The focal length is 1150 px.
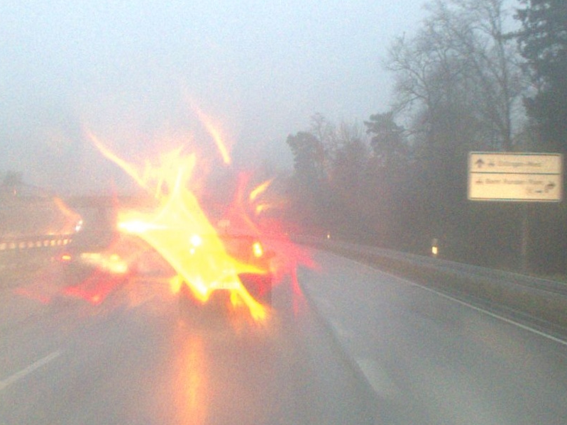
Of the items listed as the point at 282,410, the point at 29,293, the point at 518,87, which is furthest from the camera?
the point at 518,87

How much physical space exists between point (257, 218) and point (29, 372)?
7630 millimetres

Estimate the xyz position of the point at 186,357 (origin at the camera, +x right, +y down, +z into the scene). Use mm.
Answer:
(-1582, 2270, 18817)

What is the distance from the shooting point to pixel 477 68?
141 feet

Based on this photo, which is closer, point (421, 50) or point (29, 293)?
point (29, 293)

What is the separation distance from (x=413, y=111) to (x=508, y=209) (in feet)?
16.5

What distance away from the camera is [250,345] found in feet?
62.1

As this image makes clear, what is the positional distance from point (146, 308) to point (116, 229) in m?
9.42

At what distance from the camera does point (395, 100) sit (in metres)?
43.4

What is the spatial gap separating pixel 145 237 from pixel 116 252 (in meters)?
0.80

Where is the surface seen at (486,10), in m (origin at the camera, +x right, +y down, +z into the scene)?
(7.55, -7.19, 42.79)

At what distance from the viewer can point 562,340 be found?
42.7 m

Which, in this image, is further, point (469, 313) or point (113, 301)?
point (469, 313)

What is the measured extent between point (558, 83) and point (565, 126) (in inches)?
61.1

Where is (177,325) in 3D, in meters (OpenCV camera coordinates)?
(-1.74, 1.77, 18.91)

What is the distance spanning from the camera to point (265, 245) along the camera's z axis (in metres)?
19.3

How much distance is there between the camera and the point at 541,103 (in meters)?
42.9

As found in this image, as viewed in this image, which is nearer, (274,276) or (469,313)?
(274,276)

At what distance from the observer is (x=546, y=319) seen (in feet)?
141

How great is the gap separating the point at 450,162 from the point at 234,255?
25.4 metres

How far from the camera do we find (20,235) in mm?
27798

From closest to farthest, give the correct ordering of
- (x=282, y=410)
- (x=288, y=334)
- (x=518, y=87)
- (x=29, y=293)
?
(x=282, y=410) → (x=288, y=334) → (x=29, y=293) → (x=518, y=87)

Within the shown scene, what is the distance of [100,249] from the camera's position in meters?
28.0
